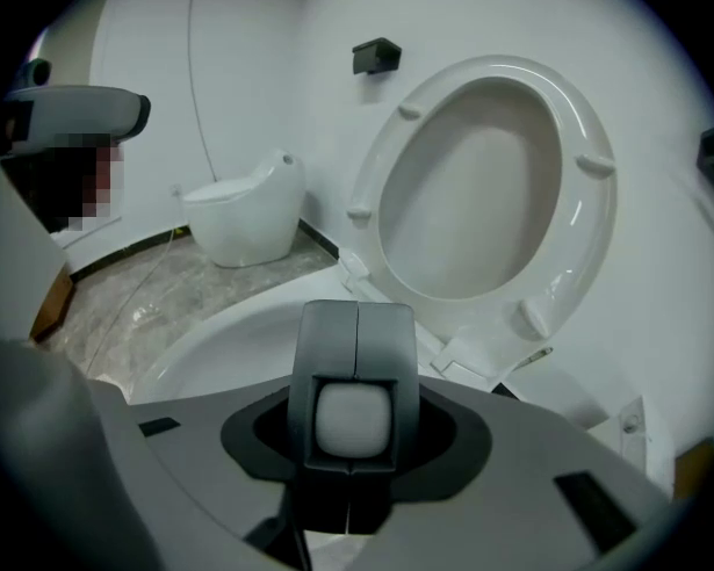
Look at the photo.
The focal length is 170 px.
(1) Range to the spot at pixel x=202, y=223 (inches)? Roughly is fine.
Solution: approximately 25 inches
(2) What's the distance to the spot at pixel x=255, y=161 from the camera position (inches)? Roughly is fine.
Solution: approximately 45 inches
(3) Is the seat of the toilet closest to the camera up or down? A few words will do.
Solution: It's up
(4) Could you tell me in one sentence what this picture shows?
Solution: A grey gripper is in front of a white toilet with its seat raised, with another white toilet on a grey floor against the white walls behind.
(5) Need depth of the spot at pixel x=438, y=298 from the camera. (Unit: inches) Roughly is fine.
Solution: approximately 8 inches
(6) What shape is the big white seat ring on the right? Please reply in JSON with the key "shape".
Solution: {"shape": "oval"}
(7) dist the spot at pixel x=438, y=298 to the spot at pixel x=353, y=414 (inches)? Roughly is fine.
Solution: approximately 7 inches
